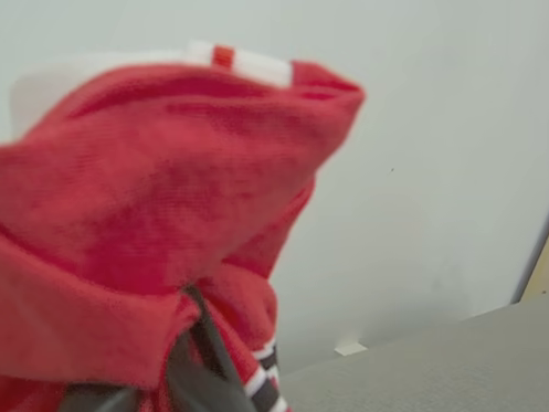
Q: Say how far the spot at [138, 245] is from the red cloth near [52, 253]. Answer in cm.
A: 1.3cm
Q: Which is more close to camera, the spot at [201, 6] or the spot at [32, 239]?
A: The spot at [32, 239]
Q: Which has more distance from the camera: the red cloth near [52, 253] or the spot at [84, 24]?
A: The spot at [84, 24]
Q: In three-dimensional space, how far apart are the spot at [32, 239] and the spot at [486, 170]? Answer in cm.
A: 137.0cm
Q: Need the closer of the spot at [197, 183] and the spot at [486, 170] to the camera.
A: The spot at [197, 183]
